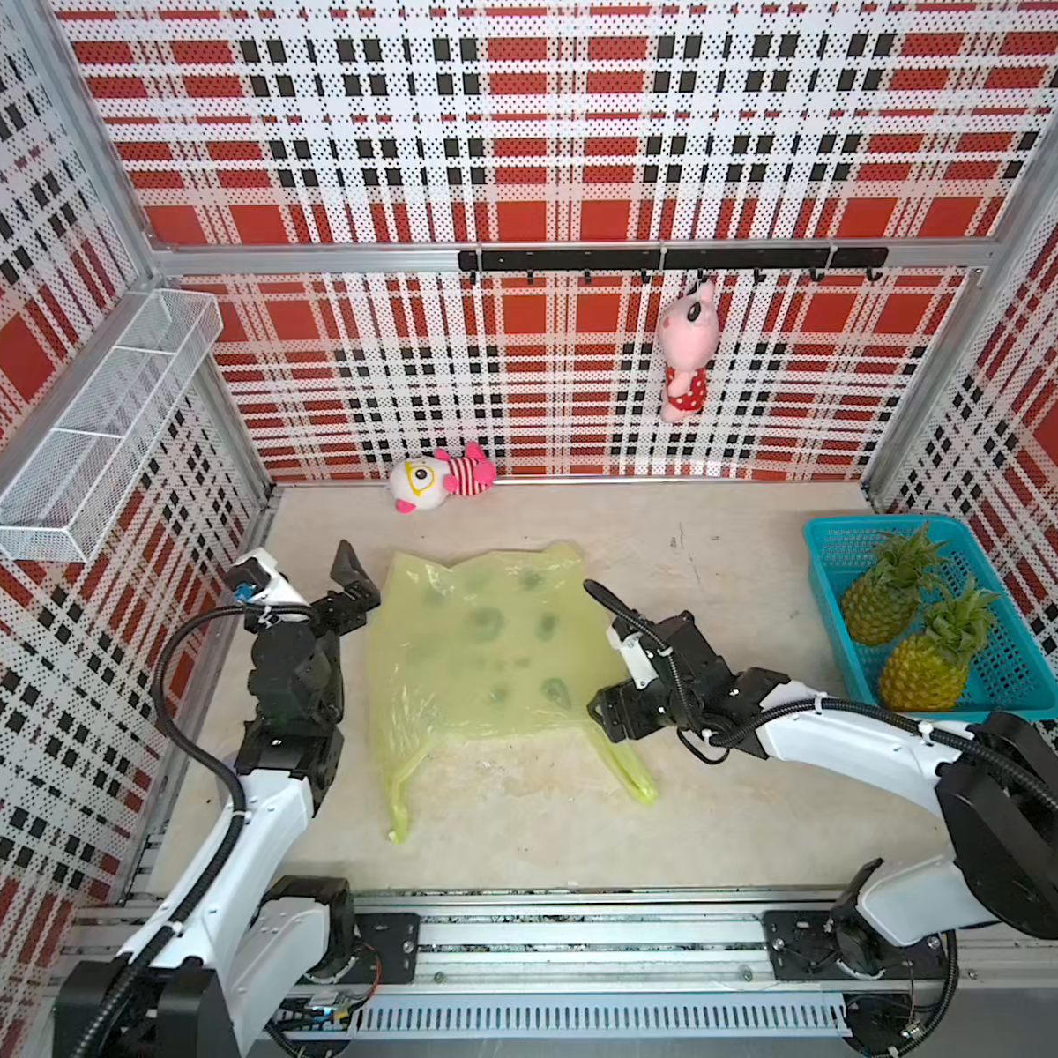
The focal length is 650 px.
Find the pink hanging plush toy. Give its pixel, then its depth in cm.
(686, 330), 92.3 cm
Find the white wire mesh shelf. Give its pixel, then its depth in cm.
(60, 502), 70.2 cm
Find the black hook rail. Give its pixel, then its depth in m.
(585, 263), 0.899 m
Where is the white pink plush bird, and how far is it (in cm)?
(417, 484), 114.2 cm
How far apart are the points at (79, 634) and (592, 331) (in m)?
0.831
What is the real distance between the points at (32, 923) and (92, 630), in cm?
32.6
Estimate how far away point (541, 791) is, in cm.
86.8
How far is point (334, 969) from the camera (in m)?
0.697
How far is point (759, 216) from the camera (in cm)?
89.1
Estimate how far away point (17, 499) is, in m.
0.654
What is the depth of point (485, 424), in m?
1.197
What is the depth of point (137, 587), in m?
0.906
